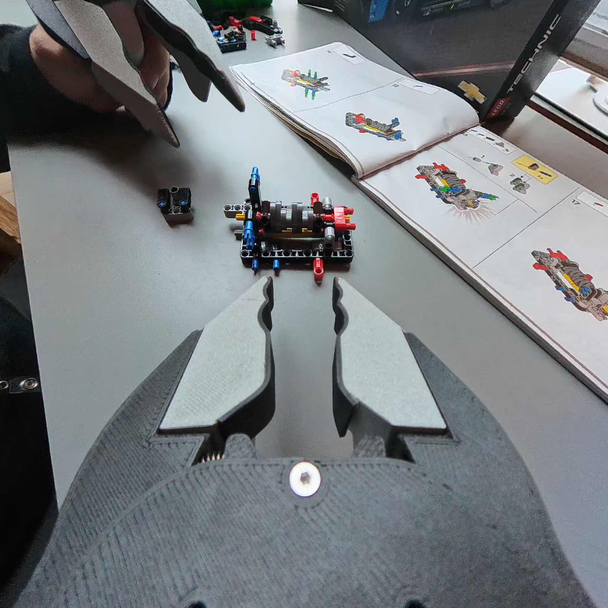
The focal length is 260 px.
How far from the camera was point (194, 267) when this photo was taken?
0.645 ft

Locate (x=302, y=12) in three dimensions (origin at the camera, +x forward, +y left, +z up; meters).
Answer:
(0.448, 0.002, 0.512)

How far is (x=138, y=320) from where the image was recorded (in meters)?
0.175

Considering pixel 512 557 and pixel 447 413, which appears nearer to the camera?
pixel 512 557

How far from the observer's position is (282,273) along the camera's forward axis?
0.198 m

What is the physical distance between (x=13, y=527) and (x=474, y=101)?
58.7 centimetres

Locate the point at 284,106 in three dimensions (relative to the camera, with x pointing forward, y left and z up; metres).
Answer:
(0.297, 0.023, 0.229)

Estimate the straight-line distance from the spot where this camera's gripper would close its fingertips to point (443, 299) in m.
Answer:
0.116

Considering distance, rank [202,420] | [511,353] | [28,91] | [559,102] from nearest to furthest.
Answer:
[202,420] → [511,353] → [28,91] → [559,102]

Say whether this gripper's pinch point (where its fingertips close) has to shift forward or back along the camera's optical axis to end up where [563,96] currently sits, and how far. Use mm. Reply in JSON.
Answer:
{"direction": "forward", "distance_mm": 198}

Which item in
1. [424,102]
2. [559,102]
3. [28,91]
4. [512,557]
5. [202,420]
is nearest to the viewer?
[512,557]

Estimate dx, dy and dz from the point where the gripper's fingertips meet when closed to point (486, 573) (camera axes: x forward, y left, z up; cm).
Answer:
(-11.4, -2.8, -5.5)

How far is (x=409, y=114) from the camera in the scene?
0.971 ft

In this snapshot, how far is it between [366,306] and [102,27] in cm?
25.3

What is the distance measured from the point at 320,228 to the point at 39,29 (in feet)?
0.928

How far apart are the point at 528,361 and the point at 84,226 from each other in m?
0.351

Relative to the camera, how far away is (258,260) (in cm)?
19.6

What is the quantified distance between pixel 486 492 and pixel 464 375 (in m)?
0.136

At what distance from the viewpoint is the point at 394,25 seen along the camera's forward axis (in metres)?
0.362

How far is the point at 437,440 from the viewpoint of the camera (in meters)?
0.060

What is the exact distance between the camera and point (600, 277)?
208 mm

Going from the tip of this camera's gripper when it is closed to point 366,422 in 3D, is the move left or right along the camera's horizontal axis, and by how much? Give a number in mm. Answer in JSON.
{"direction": "right", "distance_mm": 17}

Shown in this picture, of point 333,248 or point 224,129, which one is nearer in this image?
point 333,248

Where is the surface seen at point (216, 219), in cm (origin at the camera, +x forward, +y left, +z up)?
(22.1, 7.6, 7.3)

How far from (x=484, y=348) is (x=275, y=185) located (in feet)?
0.724

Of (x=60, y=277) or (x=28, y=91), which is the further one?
(x=28, y=91)

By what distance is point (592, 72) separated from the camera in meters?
0.274
